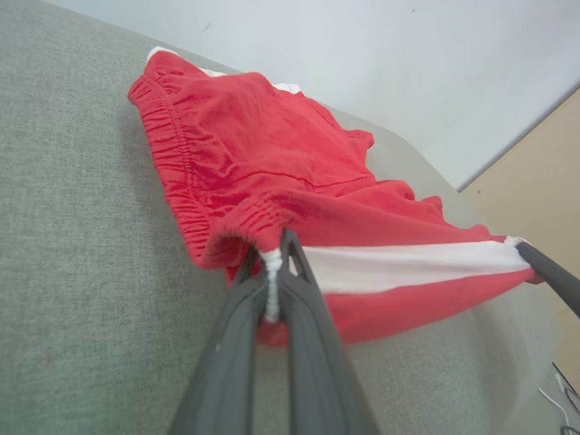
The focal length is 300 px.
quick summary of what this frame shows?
A wrist-camera view of dark gripper fingers pinching a red garment with white parts, which lies partly on a grey-green surface with a pale wall behind.
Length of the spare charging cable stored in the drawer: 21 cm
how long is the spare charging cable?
The spare charging cable is 21 cm long.
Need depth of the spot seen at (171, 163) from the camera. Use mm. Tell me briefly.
157 millimetres from the camera.
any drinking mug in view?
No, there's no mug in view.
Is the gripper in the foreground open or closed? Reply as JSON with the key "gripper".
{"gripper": "closed"}
